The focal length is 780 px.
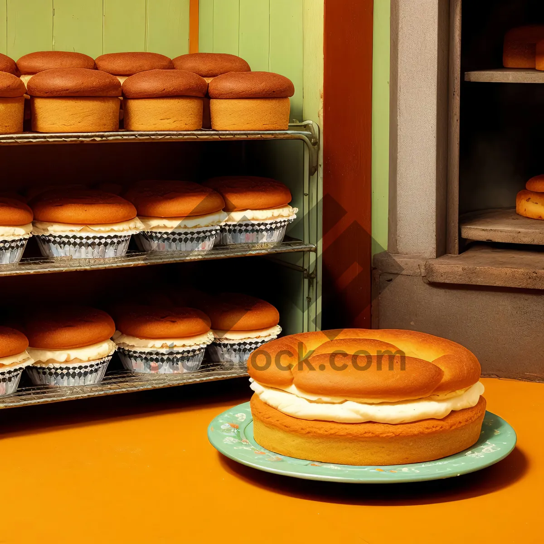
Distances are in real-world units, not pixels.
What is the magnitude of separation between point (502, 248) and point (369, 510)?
1471 mm

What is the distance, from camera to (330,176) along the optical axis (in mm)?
2592

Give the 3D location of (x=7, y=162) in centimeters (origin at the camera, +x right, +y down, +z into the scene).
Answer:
(-82, -34, 244)

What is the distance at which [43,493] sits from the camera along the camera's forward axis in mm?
1731

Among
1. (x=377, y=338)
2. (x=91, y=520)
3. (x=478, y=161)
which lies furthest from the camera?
(x=478, y=161)

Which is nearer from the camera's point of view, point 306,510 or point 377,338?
point 306,510

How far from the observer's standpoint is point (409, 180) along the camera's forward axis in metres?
2.68

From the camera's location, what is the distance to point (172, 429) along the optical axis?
84.3 inches

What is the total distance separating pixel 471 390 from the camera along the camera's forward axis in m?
1.73

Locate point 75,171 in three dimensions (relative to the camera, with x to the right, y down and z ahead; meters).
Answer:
(-0.65, -0.33, 2.57)

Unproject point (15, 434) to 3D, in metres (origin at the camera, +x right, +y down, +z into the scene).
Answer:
(-0.69, 0.44, 2.12)

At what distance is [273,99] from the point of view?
7.38ft

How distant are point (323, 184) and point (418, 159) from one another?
0.36 metres

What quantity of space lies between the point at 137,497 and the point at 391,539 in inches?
22.0

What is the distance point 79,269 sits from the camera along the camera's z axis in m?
2.05

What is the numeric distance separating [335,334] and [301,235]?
2.21ft

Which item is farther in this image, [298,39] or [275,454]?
[298,39]

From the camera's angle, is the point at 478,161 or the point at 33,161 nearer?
the point at 33,161

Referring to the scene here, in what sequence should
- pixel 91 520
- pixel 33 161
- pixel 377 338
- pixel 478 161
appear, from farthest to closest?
1. pixel 478 161
2. pixel 33 161
3. pixel 377 338
4. pixel 91 520

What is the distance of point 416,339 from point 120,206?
877 mm

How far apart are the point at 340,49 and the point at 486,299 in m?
0.93

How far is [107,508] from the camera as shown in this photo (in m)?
1.65

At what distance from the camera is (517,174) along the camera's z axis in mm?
3189
